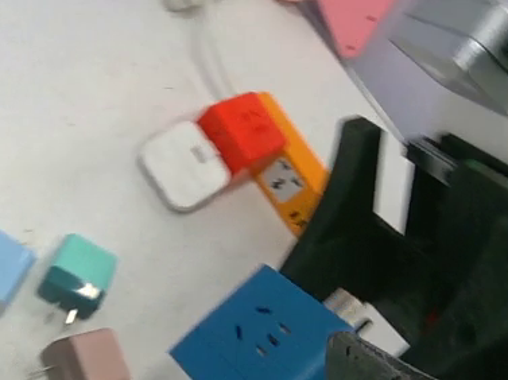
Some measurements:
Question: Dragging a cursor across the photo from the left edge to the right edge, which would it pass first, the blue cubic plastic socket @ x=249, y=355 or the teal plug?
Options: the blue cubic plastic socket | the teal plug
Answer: the teal plug

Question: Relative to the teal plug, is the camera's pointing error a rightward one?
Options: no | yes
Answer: yes

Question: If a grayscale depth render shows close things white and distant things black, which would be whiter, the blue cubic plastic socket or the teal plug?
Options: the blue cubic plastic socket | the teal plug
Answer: the blue cubic plastic socket

